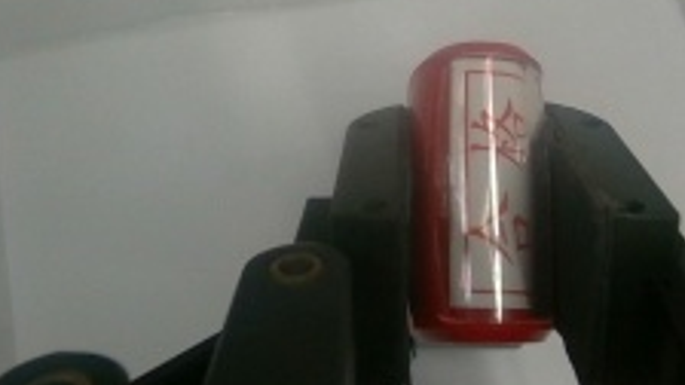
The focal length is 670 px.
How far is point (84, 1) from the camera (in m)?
0.148
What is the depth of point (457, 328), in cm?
8.6
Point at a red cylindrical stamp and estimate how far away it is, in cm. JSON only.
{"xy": [475, 84], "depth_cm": 9.6}
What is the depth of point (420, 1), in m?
0.152
